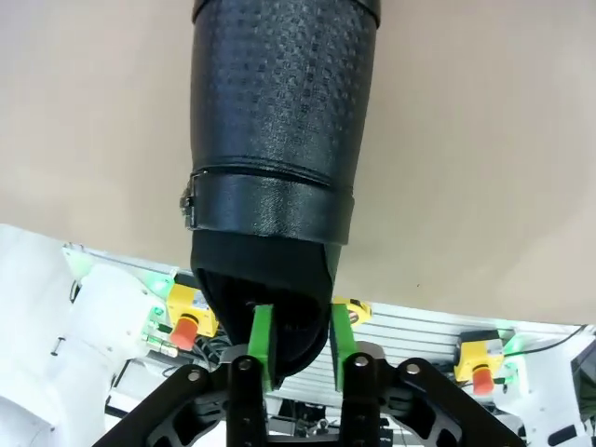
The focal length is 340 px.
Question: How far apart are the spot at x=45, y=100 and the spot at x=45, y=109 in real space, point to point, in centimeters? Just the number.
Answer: 0.8

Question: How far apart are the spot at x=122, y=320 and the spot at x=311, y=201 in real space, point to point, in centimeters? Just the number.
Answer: 47.8

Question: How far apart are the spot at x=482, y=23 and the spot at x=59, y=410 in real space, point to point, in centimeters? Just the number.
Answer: 58.4

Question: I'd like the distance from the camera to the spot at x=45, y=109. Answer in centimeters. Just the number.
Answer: 19.5

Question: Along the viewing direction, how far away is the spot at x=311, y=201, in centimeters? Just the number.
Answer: 12.1

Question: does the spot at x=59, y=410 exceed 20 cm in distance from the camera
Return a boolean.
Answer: True

